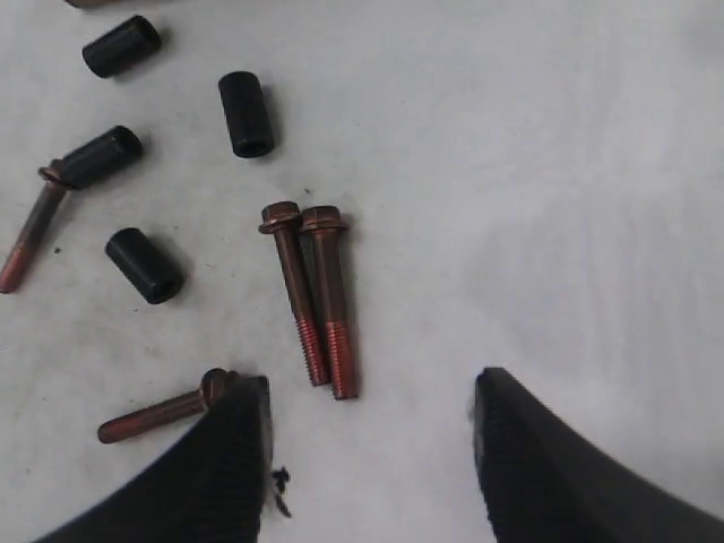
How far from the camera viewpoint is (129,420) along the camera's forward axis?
225mm

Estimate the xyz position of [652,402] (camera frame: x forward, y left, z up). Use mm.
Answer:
(177, -90, -49)

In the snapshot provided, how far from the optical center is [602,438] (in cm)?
18.0

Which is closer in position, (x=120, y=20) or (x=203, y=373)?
(x=203, y=373)

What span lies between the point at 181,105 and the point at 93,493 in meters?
0.17

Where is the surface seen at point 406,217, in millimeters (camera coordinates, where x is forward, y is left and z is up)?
(210, -15, 11)

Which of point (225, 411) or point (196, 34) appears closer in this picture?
point (225, 411)

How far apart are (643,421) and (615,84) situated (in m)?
0.11

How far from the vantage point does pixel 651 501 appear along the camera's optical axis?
2.74 inches

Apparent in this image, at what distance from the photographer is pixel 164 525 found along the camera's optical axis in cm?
6.8

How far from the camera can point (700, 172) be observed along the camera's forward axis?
18.2 cm

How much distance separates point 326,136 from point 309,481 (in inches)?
5.23

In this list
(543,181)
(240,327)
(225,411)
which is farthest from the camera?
(240,327)

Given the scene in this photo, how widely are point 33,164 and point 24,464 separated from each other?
0.454 ft

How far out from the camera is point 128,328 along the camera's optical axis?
0.792 feet

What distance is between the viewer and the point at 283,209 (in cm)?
21.1

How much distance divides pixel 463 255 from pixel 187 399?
120mm

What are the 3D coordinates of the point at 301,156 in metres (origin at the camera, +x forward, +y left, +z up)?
(0.227, 0.027, 0.037)

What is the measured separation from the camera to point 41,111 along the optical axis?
0.901 feet

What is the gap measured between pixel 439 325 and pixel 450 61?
0.10 metres

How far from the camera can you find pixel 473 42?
211 mm

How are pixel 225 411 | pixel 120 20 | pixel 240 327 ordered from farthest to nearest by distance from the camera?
pixel 120 20 > pixel 240 327 > pixel 225 411
